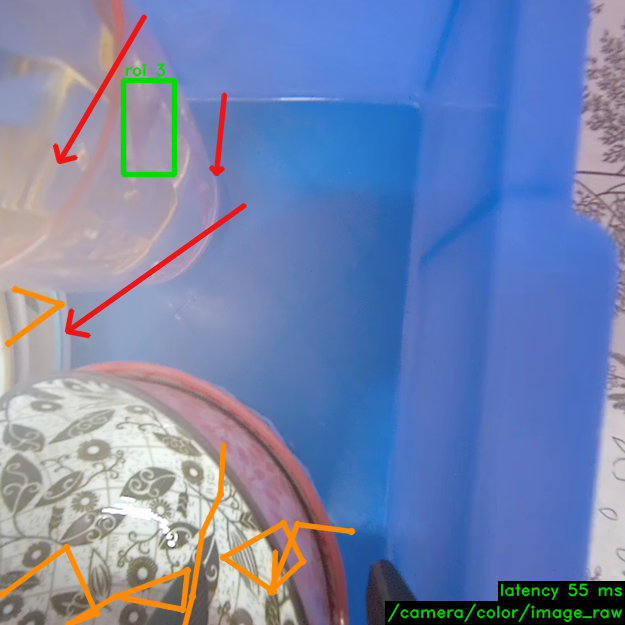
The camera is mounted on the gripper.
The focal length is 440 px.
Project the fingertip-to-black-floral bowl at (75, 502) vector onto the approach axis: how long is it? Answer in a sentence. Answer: Looking down the gripper's axis, the fingertips are behind the black-floral bowl at (75, 502) by 49mm.
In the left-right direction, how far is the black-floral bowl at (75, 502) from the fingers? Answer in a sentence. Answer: For the fingers to line up with the black-floral bowl at (75, 502), the hand should shift 70mm left.
